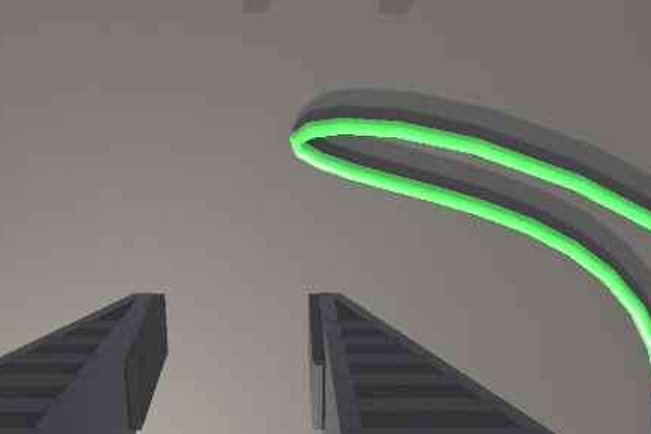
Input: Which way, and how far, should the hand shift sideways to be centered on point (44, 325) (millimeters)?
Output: Left by 62 mm
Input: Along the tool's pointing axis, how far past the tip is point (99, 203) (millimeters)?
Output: 61 mm
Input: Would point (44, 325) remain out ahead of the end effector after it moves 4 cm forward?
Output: Yes
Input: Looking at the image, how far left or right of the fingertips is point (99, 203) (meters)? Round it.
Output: Left by 0.04 m
